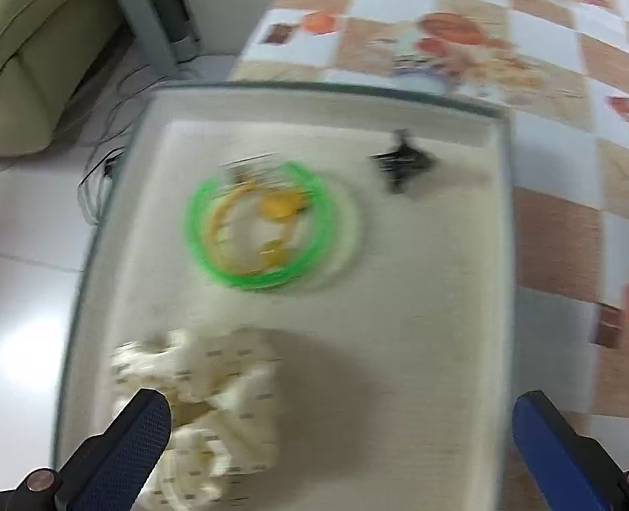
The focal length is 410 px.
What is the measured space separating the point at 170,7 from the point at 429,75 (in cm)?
89.3

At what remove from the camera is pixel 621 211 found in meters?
0.221

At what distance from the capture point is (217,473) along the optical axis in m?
0.155

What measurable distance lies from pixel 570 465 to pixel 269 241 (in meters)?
0.177

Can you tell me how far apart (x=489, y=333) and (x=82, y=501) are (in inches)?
7.63

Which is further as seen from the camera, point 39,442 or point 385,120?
point 39,442

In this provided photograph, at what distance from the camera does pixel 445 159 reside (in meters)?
0.238

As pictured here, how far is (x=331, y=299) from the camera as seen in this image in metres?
0.211

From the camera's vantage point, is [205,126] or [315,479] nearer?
[315,479]

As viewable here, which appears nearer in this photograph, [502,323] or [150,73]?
[502,323]

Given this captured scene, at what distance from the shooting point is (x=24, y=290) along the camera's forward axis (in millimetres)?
875

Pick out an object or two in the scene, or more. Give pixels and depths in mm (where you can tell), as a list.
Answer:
- shallow cream tray [482, 325]: 202 mm
- checked orange-and-white cloth [555, 37]: 278 mm
- pale green sofa [2, 37]
- small black clip [401, 161]: 219 mm
- cream dotted scrunchie [217, 379]: 167 mm
- green bangle [203, 259]

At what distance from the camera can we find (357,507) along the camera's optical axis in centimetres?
17.4

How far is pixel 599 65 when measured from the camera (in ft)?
0.875

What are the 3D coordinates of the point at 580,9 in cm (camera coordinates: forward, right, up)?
(29.2, 25.9, 25.2)

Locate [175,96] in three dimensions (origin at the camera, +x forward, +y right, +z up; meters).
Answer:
(0.237, -0.089, 0.101)

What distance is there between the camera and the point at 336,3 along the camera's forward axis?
30.0 cm

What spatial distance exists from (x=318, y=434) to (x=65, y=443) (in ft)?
0.439
